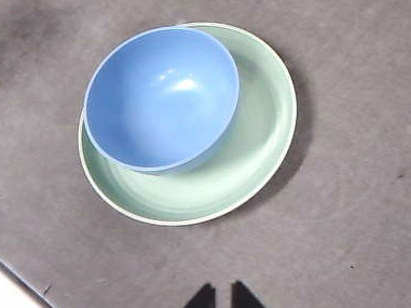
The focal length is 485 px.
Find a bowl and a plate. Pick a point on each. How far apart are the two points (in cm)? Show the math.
Bowl: at (163, 96), depth ≈ 46.0 cm
Plate: at (246, 157), depth ≈ 42.5 cm
Difference across the image ≈ 9.7 cm
Depth difference = 46.0 - 42.5 = 3.5 cm
Total distance = √(difference across the image² + depth difference²) = √(9.7² + 3.5²) = 10.3 cm
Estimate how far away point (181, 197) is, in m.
0.43
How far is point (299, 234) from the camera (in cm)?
39.6
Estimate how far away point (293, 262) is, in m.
0.39
